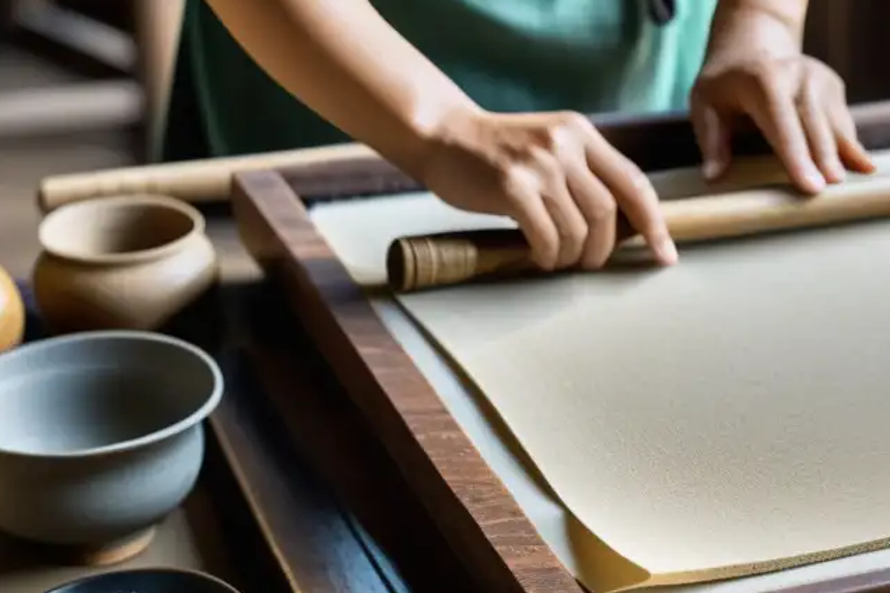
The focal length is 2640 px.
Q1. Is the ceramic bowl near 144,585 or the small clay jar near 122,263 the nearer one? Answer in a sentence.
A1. Between the small clay jar near 122,263 and the ceramic bowl near 144,585, the nearer to the camera turns out to be the ceramic bowl.

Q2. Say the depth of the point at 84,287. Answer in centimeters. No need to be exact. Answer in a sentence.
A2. In camera coordinates, the point at 84,287 has a depth of 158 cm.

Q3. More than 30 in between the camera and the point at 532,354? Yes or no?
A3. yes

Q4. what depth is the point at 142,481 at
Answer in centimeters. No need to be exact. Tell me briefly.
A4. The point at 142,481 sits 141 cm from the camera.

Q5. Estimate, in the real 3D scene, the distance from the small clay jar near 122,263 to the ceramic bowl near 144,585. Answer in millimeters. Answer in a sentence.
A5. The segment joining the small clay jar near 122,263 and the ceramic bowl near 144,585 has a length of 282 mm.

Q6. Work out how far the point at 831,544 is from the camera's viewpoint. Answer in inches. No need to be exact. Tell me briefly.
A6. The point at 831,544 is at a depth of 52 in.

